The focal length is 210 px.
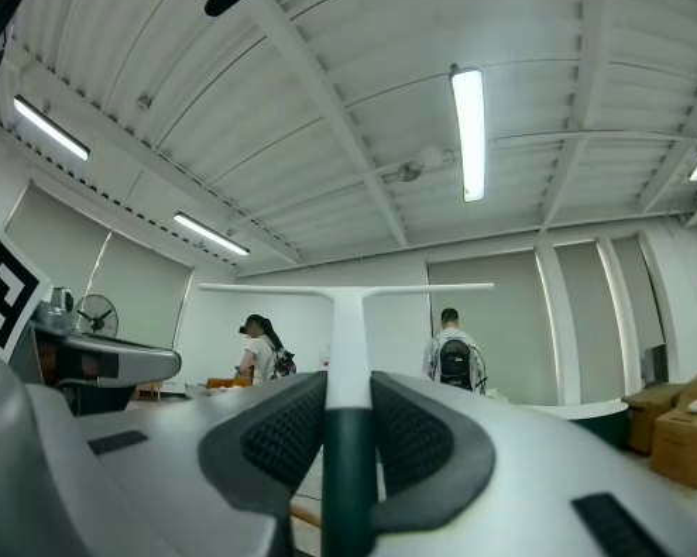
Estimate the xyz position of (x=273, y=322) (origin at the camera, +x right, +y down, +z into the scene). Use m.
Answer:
(-1.372, 0.799, 3.733)

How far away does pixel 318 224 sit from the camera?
2.844 metres

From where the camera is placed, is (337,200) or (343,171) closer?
(343,171)

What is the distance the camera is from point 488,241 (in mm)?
2563

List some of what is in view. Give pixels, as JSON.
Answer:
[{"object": "green handle", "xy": [349, 477]}, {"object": "white blade", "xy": [346, 295]}]

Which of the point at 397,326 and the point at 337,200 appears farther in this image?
the point at 397,326

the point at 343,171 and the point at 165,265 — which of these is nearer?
the point at 343,171

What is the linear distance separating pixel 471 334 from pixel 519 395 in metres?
0.945

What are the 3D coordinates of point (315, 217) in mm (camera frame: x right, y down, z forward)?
(-436, -791, 2698)

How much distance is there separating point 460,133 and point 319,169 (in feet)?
4.289

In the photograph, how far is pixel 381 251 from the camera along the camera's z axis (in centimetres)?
303.1

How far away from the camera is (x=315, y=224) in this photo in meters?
2.849

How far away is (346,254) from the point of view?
330.1 cm

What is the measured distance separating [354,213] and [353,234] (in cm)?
51.0

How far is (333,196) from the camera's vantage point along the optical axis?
7.532 feet

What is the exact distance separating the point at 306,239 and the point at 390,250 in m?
1.278

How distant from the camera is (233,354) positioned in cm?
389.9

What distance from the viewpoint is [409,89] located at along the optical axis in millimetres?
1140
